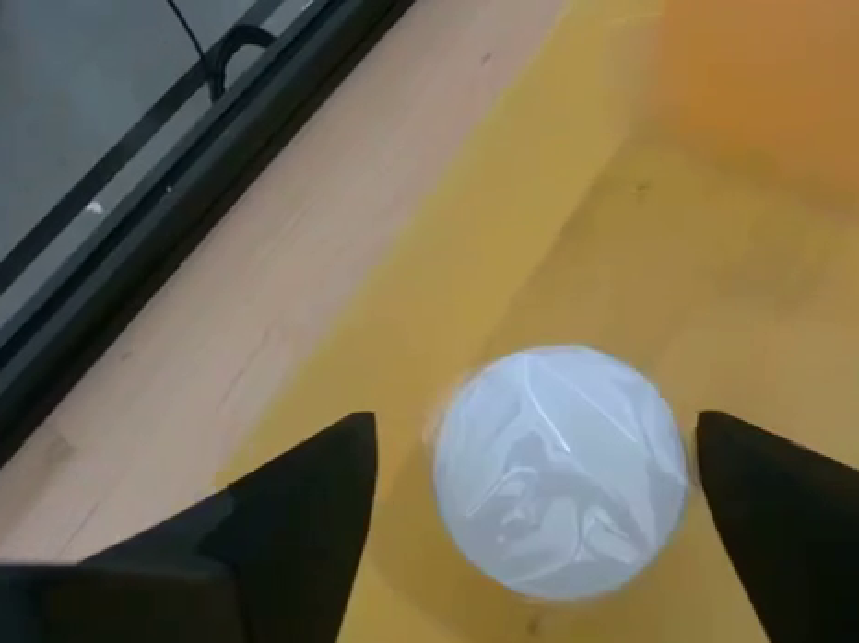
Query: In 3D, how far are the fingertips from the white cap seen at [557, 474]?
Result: 0.4in
